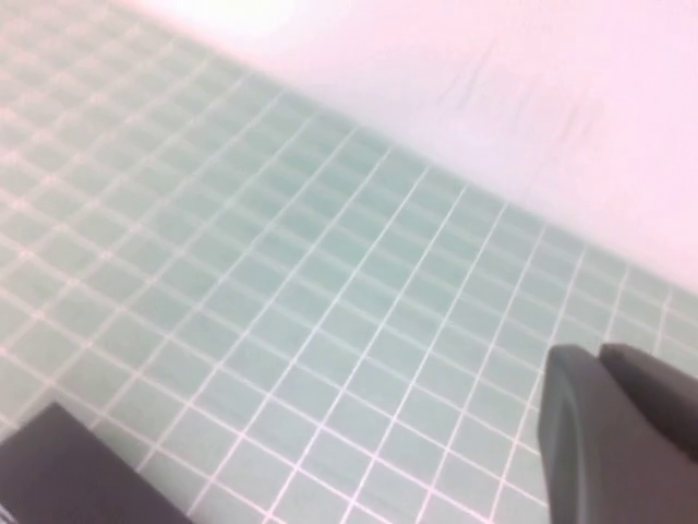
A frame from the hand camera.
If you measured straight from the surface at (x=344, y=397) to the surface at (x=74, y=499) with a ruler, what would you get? 20.9 cm.
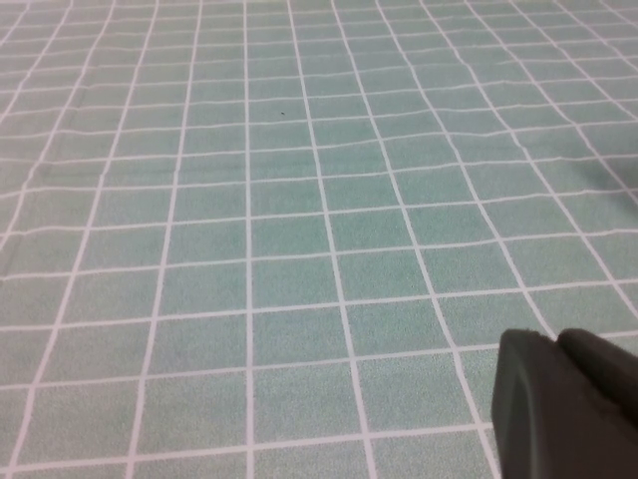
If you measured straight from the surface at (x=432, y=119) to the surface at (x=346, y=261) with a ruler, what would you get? 18.2 cm.
